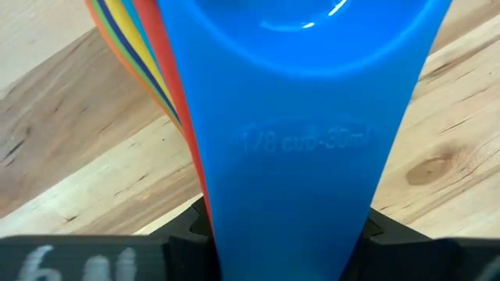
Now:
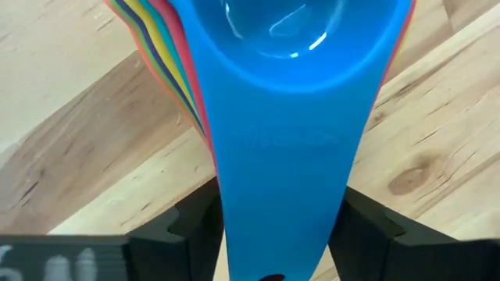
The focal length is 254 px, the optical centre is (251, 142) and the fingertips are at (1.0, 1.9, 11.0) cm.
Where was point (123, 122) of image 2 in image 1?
[121, 82]
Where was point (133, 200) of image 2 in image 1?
[130, 169]
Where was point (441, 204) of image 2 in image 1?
[459, 199]
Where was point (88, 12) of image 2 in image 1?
out of view
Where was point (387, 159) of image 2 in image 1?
[410, 146]
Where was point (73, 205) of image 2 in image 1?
[63, 170]
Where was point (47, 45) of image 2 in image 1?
out of view
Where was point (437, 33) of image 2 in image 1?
[489, 6]
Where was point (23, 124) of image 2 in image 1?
[6, 72]
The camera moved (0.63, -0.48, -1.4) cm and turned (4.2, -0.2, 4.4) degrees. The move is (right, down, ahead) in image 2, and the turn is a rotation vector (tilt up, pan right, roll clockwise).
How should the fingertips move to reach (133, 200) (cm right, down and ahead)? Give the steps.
Match in image 1: (130, 169)
Lens distortion: small
With the camera's turn undone = (130, 169) rotated by (-4.2, 0.2, -4.4) degrees = (133, 197)
Disparity in y = 197 - 200 = -3 px, too small to triangulate
Depth by eye: about 13.8 cm
Right of the camera = (x - centre x) * depth / focal length = (133 - 251) * 13.8 / 254 = -6.4 cm
Down from the camera = (y - centre y) * depth / focal length = (200 - 142) * 13.8 / 254 = 3.2 cm
From the fingertips = (right, down, depth) - fingertips = (-6.4, 3.2, 13.8) - (1.0, 1.9, 11.0) = (-7.4, 1.3, 2.8) cm
Between the fingers? no
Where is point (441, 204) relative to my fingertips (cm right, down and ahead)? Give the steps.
Match in image 1: (459, 199)
Lens distortion: small
With the camera's turn undone = (459, 199) rotated by (-4.2, 0.2, -4.4) degrees = (469, 202)
Disparity in x = 469 - 441 = 28 px
Pixels from centre = 469 - 251 = 218 px
Depth = (focal length * move right - pixels from centre * move ahead) / disparity = (254 * 0.63 - 218 * (-1.4)) / 28 = (160.02 - (-305.2)) / 28 = 465.22 / 28 = 16.6 cm
Right of the camera: about 12.6 cm
Down from the camera: about 4.2 cm
From the fingertips = (right, down, depth) - fingertips = (12.6, 4.2, 16.6) - (1.0, 1.9, 11.0) = (11.6, 2.3, 5.6) cm
Between the fingers? no
